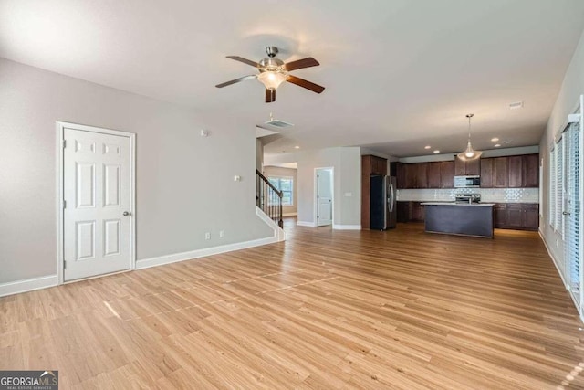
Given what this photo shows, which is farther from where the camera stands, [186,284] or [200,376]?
[186,284]

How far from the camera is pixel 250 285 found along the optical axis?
139 inches

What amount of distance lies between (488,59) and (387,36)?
1418 mm

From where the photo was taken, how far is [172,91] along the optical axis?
4098mm

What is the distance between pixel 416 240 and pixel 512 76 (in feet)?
13.8

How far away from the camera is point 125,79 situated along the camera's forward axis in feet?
11.9

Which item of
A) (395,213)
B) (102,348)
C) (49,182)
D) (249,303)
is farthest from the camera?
(395,213)

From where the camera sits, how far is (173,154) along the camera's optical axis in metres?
4.68

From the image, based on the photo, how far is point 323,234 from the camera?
784 centimetres

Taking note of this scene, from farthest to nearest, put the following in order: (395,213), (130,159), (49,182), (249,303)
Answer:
1. (395,213)
2. (130,159)
3. (49,182)
4. (249,303)

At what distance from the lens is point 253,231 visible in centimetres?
602

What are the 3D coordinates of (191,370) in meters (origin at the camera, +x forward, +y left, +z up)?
(1.84, 0.69, -1.21)

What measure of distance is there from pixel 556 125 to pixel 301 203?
689 centimetres

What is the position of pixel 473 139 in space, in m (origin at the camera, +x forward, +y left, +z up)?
(7.57, -5.12, 1.57)

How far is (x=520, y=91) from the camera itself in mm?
4047

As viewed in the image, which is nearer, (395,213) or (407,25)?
(407,25)

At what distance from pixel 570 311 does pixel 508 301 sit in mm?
491

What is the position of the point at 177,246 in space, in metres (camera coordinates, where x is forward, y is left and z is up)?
(4.74, 2.02, -0.90)

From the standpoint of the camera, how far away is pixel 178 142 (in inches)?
186

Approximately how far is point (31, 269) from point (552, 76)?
710cm

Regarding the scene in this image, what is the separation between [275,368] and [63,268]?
3.40 meters

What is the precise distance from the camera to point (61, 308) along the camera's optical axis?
284 cm

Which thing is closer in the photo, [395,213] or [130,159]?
[130,159]
